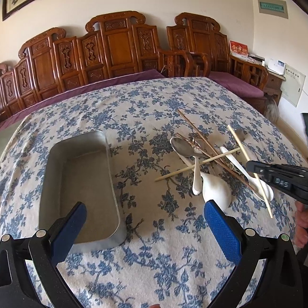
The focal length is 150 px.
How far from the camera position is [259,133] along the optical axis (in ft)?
1.14

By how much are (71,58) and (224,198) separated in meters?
1.40

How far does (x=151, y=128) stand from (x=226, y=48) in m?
1.58

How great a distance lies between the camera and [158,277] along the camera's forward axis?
0.460 feet

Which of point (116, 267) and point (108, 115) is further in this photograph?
point (108, 115)

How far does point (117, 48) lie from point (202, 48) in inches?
32.21

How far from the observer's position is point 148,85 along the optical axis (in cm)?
59.0

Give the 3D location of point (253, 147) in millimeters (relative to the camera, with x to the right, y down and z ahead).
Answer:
(253, -18, 306)

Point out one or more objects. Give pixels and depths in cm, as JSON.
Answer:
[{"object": "metal tray", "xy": [79, 190], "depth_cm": 23.7}, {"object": "floral tablecloth", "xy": [157, 249], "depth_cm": 17.0}, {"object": "carved wooden bench", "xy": [110, 47], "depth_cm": 96.3}]

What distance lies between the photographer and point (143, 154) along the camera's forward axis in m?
0.29

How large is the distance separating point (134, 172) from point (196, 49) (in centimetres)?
143.5

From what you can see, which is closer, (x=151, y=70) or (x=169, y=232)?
(x=169, y=232)

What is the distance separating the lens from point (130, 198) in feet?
0.75

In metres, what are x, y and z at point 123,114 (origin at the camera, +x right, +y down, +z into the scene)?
(-0.089, -0.119, 0.415)

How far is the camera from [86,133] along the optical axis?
0.882 ft

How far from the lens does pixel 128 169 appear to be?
27.1 cm

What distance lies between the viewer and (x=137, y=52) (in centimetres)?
104.2

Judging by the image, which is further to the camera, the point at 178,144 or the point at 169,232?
the point at 178,144
